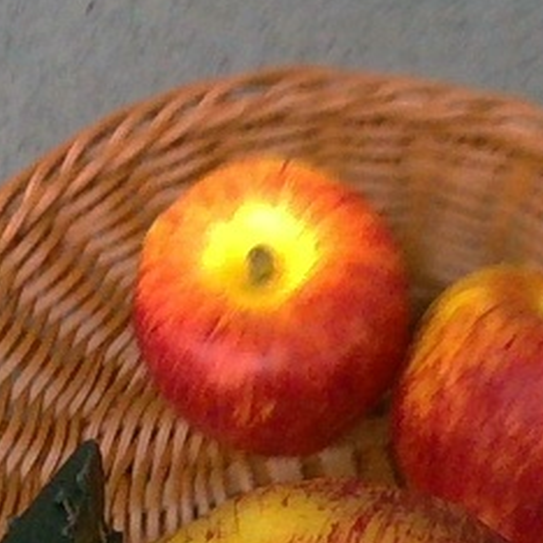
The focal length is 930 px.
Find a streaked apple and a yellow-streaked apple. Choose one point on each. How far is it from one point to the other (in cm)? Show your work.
Streaked apple: pixel (530, 367), depth ≈ 18.8 cm
Yellow-streaked apple: pixel (272, 319), depth ≈ 20.5 cm
Gap across the image ≈ 5.2 cm
Depth gap = 20.5 - 18.8 = 1.7 cm
Straight-line distance = √(gap across the image² + depth gap²) = √(5.2² + 1.7²) = 5.5 cm
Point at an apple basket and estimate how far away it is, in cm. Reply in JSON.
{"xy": [3, 360], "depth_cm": 24.5}
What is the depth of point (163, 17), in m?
0.34
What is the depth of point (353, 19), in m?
0.34
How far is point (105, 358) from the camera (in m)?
0.27
